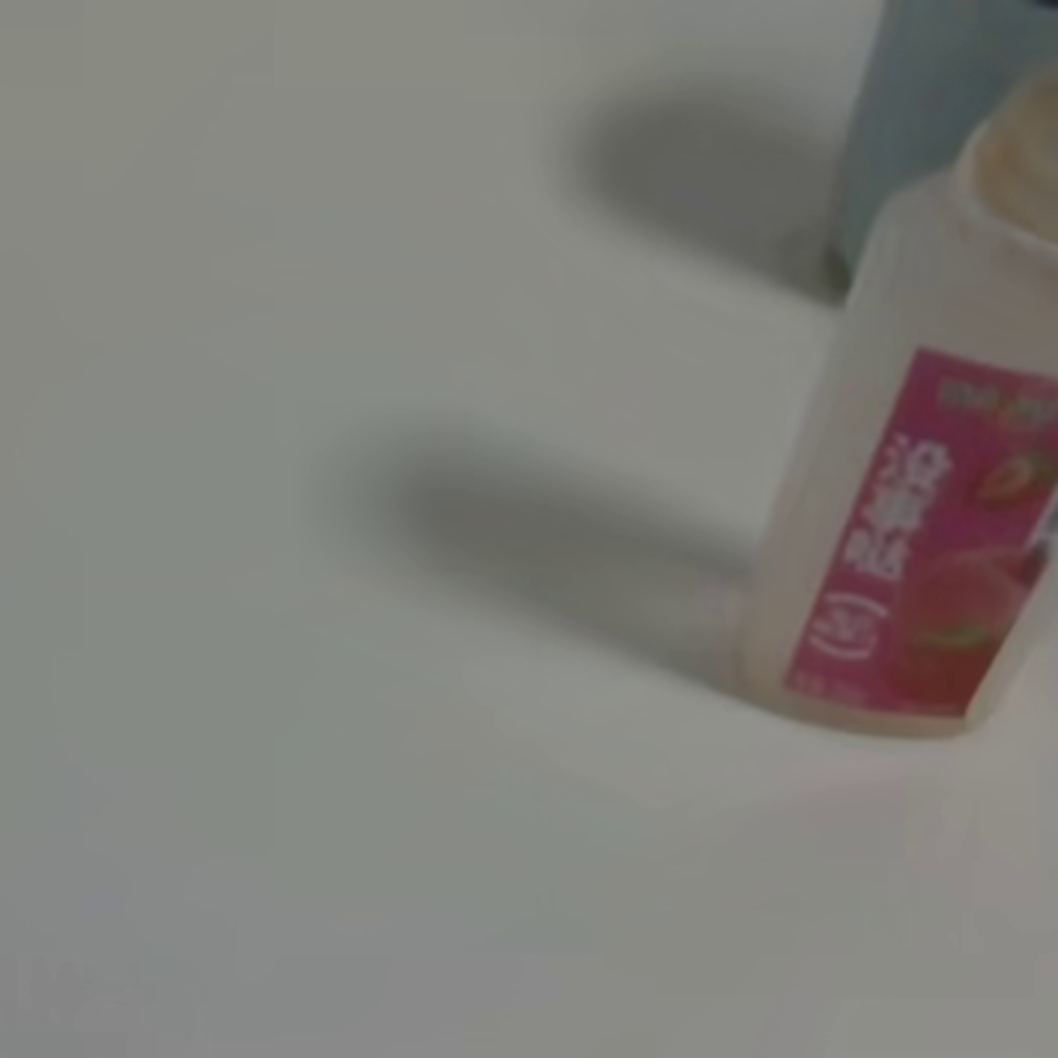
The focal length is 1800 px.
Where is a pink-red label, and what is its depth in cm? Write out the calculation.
Position in the image: (984, 460)
Endpoints: (858, 499), (1039, 574)
Span in pixels = √((1039 − 858)² + (574 − 499)²) = 196 px
Real span ≈ 3.8 cm
Distance = focal length × real span ÷ span in pixels = 1800 × 3.8 ÷ 196 = 34.9 cm
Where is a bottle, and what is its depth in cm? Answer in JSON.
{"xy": [1011, 365], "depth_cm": 31.6}
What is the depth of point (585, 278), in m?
0.50
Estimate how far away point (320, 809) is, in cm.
37.6
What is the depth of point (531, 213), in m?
0.51
